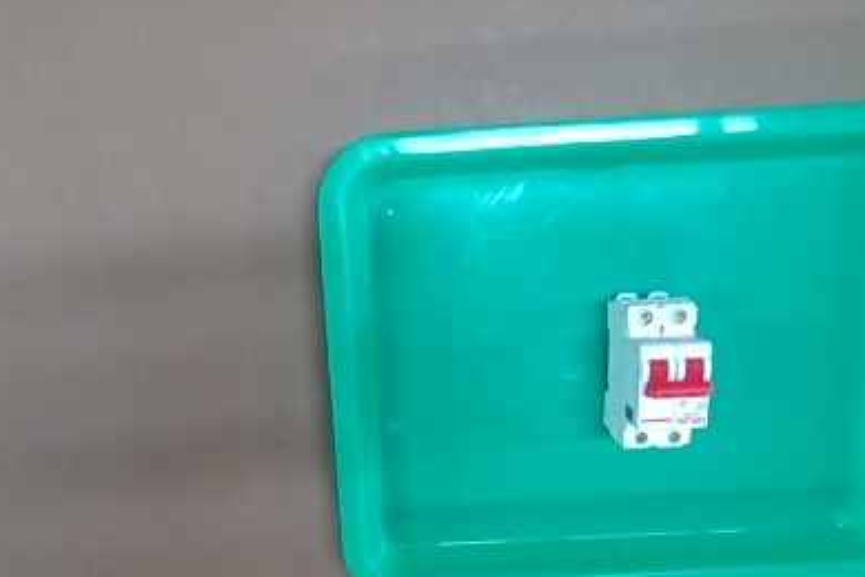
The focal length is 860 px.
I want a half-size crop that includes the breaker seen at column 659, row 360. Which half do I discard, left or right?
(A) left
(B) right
(A) left
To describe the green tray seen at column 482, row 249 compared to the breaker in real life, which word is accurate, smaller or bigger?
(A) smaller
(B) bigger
(B) bigger
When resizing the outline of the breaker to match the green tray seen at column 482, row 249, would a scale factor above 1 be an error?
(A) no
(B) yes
(A) no
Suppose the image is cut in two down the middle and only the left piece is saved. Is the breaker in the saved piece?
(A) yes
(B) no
(B) no
